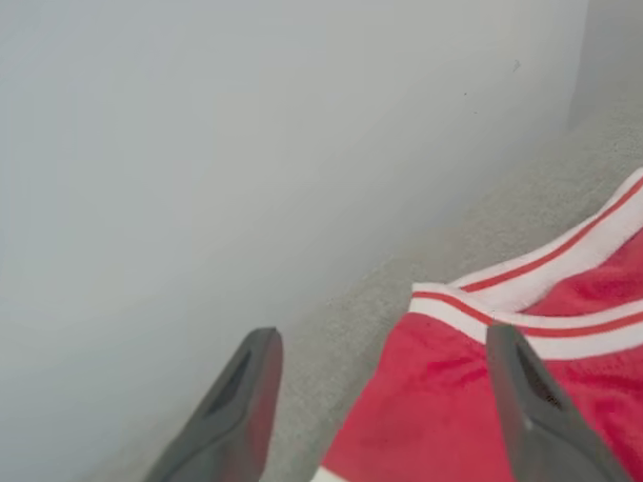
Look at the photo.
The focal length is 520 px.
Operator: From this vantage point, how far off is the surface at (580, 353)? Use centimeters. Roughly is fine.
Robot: about 17 cm
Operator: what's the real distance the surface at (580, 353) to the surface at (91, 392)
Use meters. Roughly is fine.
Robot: about 0.29 m
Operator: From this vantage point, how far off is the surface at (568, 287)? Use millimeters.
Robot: about 193 mm
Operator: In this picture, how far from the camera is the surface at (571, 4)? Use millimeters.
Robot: about 376 mm
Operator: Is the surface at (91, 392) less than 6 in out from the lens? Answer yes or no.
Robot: no
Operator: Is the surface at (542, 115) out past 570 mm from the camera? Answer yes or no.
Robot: no
